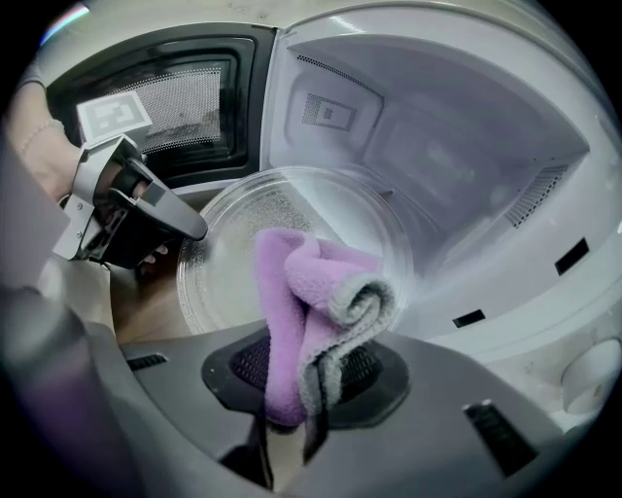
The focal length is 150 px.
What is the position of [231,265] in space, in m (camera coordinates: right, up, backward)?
(-0.089, -0.020, -0.151)

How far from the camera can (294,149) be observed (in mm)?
235

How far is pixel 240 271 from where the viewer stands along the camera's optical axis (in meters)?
0.150

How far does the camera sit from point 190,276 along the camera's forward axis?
12.7 centimetres

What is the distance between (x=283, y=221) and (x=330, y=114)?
249 mm

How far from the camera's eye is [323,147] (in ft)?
0.907

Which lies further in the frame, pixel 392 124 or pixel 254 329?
pixel 392 124

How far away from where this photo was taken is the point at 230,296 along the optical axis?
0.444ft

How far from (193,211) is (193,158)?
0.422ft

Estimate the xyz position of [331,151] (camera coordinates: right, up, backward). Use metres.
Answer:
(0.044, 0.213, -0.292)

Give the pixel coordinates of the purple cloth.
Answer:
[302,291]

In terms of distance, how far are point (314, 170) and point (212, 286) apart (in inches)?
7.97

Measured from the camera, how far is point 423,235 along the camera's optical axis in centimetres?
22.3

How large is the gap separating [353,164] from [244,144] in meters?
0.252

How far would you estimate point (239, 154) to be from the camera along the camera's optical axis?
7.81 inches

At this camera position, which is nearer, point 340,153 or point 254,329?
point 254,329

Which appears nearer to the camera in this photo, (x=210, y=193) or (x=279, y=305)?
(x=279, y=305)

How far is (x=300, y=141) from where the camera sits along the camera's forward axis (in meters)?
0.240
